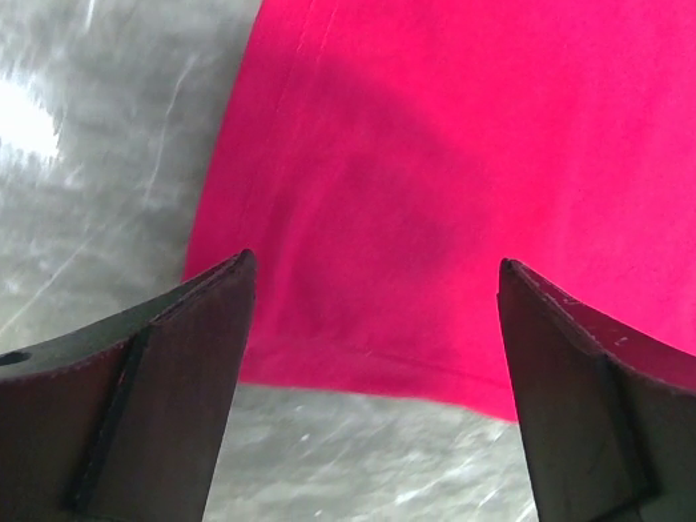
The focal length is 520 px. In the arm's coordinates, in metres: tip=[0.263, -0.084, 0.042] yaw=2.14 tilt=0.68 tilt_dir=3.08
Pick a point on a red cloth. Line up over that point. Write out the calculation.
Red cloth: pixel (564, 79)
Where the gripper would land: (340, 230)
Offset right in the image ≈ 0.086 m
Offset up in the image ≈ 0.047 m
Image right, in the arm's axes = (cos(yaw), sin(yaw)) = (cos(2.14), sin(2.14)) = (-0.539, 0.842)
Image up, in the arm's axes = (-sin(yaw), cos(yaw)) = (-0.842, -0.539)
Move = offset right * image right + offset up * image up = 0.086 * (-0.539, 0.842) + 0.047 * (-0.842, -0.539) = (-0.086, 0.047) m
Target = tip + move = (0.263, -0.084) + (-0.086, 0.047) = (0.177, -0.037) m
Length of the move = sqrt((-0.086)^2 + 0.047^2) = 0.098 m
Already lined up (within 0.02 m)? 0.098 >= 0.02, so no
